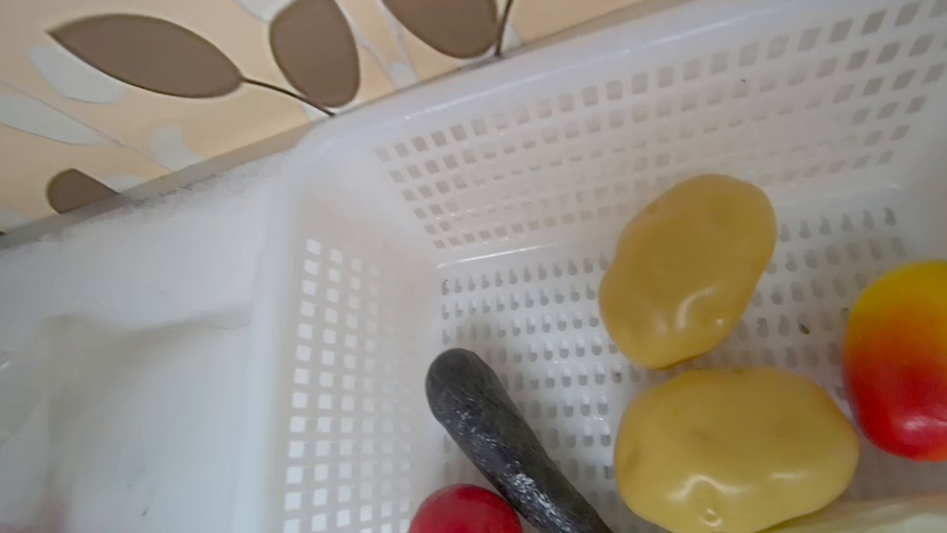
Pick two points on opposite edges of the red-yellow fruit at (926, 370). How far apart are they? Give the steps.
Actual size ≈ 7.7 cm
Edges: (913, 263), (937, 461)
Size in pixels = √((937 − 913)² + (461 − 263)²) = 199 px
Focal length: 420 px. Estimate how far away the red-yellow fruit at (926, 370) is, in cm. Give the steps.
Depth = focal length × actual size ÷ size in pixels = 420 × 7.7 ÷ 199 = 16.3 cm
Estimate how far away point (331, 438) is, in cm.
20.8
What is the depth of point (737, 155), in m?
0.21
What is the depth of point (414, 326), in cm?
27.1
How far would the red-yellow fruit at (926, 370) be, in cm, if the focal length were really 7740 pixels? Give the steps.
Depth = focal length × actual size ÷ size in pixels = 7740 × 7.7 ÷ 199 = 299.5 cm
